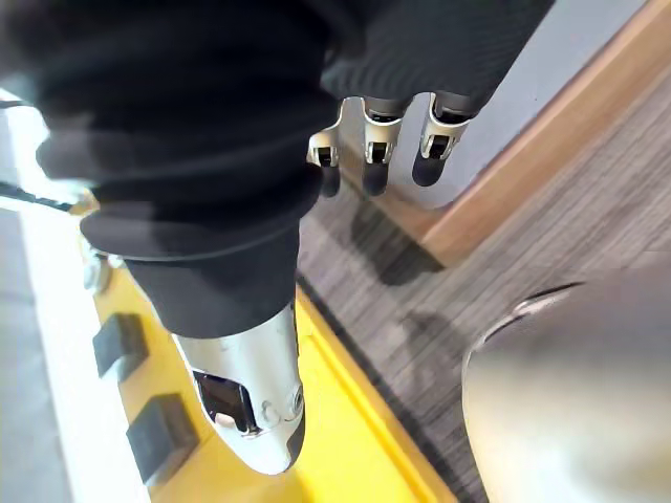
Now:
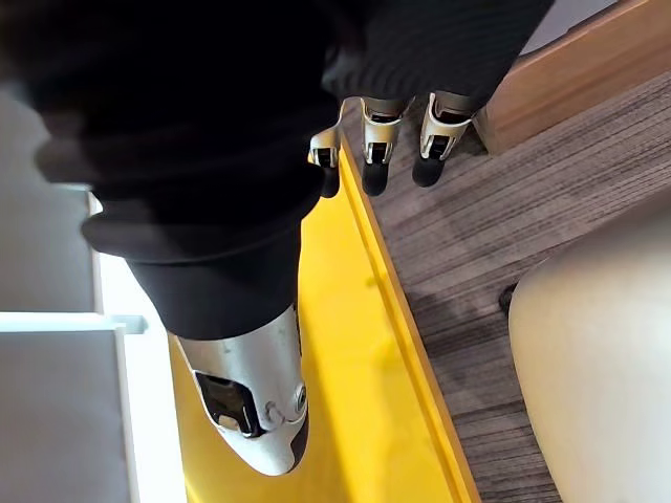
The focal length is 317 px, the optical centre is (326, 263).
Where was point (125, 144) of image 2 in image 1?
on the gripper
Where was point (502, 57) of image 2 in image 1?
on the gripper
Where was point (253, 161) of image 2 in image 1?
on the gripper
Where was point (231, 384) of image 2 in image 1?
on the gripper
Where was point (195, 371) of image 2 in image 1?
on the gripper
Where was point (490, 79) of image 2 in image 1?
on the gripper
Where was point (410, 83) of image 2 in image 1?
on the gripper
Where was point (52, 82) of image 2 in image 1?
on the gripper
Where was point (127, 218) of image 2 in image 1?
on the gripper
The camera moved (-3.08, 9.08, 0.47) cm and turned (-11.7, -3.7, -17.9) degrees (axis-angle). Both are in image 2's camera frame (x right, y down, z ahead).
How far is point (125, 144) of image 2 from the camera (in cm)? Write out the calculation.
Match in image 1: it moves with the camera, so can't triangulate
Estimated depth ≈ 4.1 cm
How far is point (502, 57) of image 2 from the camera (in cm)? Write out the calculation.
Match in image 1: it moves with the camera, so can't triangulate
Estimated depth ≈ 6.1 cm
